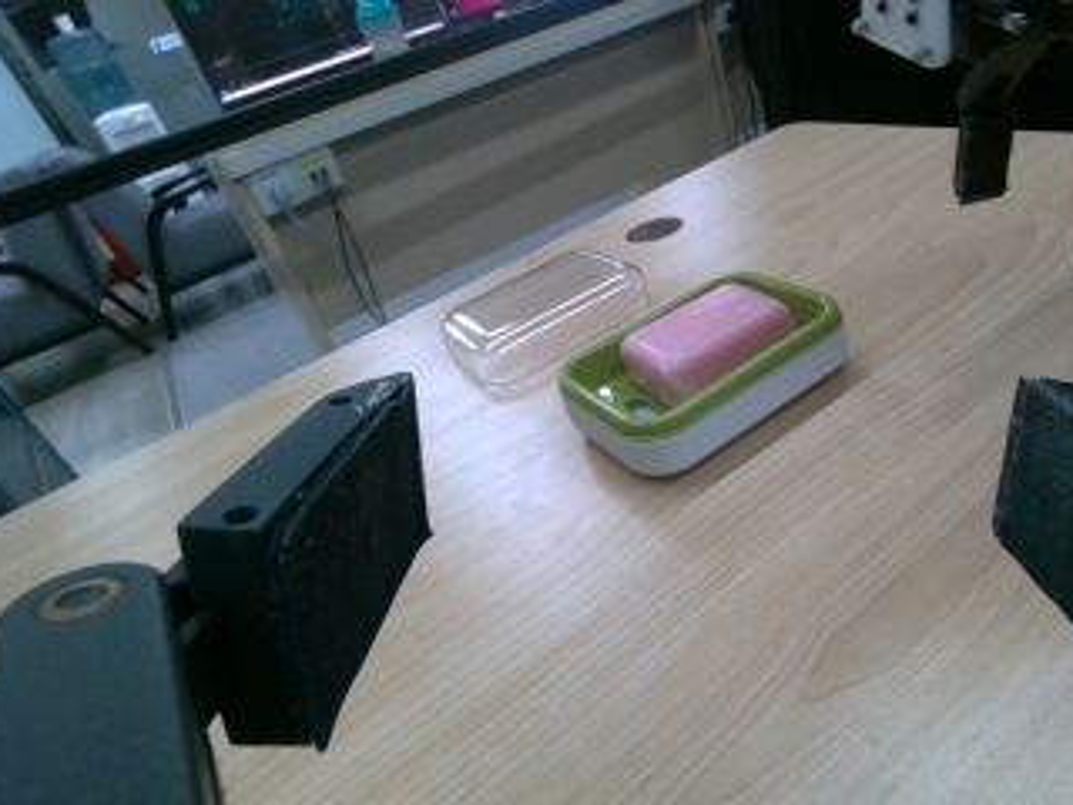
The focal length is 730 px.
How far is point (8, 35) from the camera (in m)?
3.41
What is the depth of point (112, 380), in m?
2.63
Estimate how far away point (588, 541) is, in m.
0.32
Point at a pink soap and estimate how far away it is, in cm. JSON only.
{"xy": [712, 333], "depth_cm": 35.6}
